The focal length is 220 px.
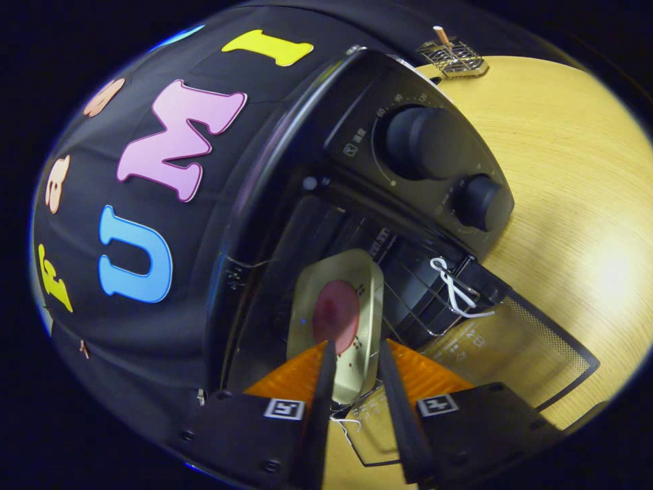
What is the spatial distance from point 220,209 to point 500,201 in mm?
579

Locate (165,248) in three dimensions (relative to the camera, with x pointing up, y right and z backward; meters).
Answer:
(-0.003, -0.453, -0.505)

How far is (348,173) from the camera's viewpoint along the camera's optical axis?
81 millimetres

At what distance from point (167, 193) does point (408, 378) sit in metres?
0.64

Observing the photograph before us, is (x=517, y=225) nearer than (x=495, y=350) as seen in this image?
No

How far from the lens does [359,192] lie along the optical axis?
8.9cm

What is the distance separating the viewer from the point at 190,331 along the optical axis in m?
0.58

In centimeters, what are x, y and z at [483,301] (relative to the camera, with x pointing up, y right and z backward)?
(-4.6, 11.1, -12.6)

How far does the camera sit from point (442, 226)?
114 millimetres

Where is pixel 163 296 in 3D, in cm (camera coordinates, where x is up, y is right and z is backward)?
(-16.8, -50.5, -52.9)

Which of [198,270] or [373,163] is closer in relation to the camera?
[373,163]

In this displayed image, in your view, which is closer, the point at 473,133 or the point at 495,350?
the point at 473,133

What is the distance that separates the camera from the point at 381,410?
185 mm

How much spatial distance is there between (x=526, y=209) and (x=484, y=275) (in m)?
0.10

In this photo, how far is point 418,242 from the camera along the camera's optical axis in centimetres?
12.3

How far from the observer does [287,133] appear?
6.8 cm

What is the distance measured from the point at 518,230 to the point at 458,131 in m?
0.14

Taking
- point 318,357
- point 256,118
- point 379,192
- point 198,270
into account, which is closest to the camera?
point 379,192

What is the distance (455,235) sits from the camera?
12.2 cm

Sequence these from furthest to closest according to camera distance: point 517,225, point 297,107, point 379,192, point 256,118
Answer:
point 256,118 → point 517,225 → point 379,192 → point 297,107

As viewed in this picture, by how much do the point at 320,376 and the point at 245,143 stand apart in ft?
1.90

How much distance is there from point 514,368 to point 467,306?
0.288 feet

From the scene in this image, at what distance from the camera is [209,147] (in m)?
0.46
